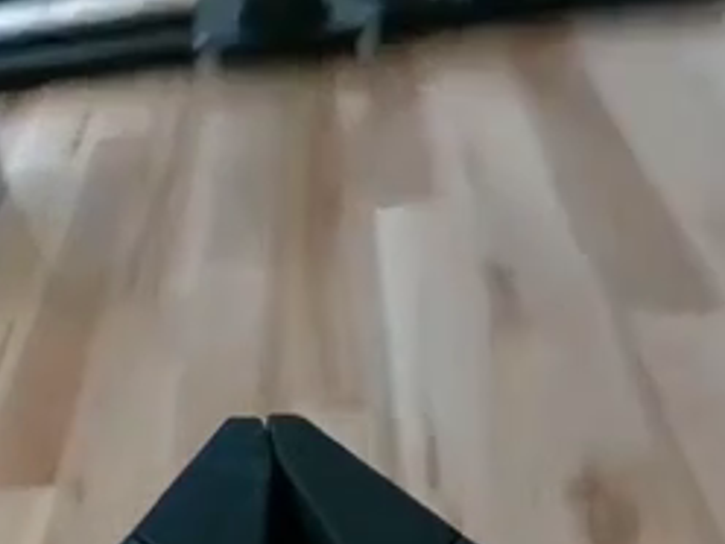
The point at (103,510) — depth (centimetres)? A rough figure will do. 34 cm.
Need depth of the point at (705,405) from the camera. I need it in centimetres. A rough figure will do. 37 cm.
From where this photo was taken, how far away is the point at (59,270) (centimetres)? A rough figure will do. 47 cm.
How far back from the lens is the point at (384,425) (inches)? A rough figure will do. 14 in.
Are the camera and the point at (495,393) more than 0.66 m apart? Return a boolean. False
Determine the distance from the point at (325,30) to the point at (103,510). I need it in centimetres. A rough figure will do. 39 cm.
